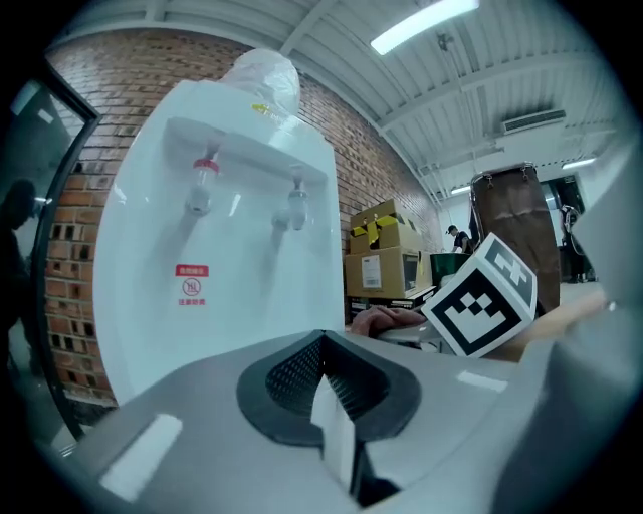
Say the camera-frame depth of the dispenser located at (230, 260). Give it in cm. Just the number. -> 15.9
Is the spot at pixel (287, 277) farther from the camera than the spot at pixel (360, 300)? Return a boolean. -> False
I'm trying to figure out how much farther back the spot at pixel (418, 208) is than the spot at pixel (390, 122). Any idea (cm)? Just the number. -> 53.2
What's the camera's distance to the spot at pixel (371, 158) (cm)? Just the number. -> 130.4
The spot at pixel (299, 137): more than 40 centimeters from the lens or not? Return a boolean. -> False
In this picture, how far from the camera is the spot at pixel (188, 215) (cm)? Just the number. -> 13.1
